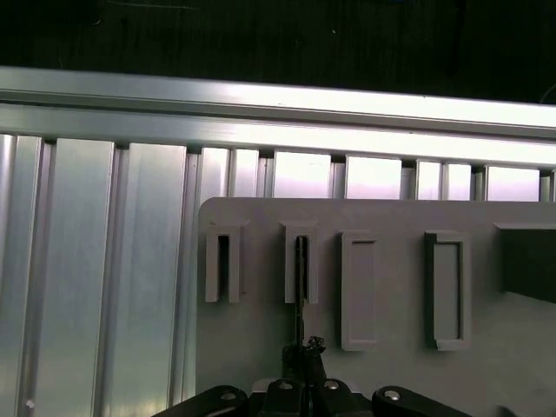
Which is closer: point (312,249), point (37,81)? point (312,249)
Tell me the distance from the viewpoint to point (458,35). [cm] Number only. 103.5
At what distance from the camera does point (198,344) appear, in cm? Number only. 17.9
